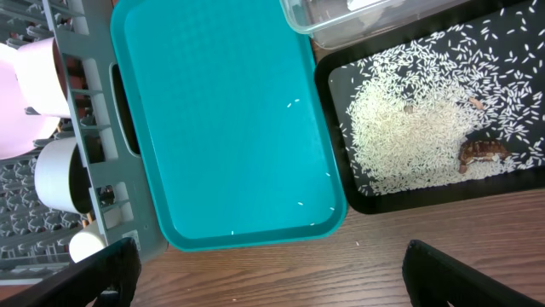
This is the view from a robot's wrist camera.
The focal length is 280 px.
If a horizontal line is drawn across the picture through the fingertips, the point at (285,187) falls above it.
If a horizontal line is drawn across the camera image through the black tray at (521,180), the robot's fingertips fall below it.
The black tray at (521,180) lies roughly 31.5 centimeters from the fingertips.
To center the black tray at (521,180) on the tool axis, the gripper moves 25.5 centimeters to the right and 7.0 centimeters down.
